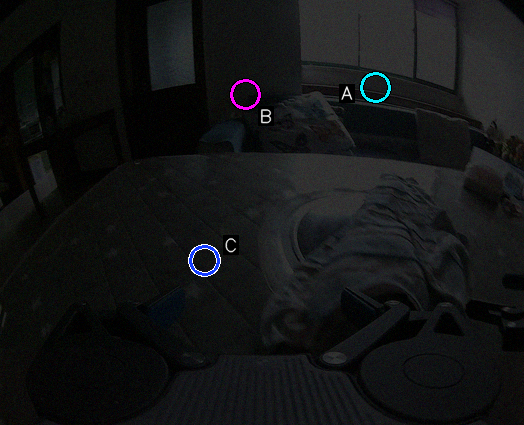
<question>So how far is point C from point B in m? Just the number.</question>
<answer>1.90</answer>
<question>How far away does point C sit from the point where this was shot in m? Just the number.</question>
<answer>0.29</answer>
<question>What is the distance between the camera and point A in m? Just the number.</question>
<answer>2.08</answer>
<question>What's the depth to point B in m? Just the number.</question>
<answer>1.80</answer>
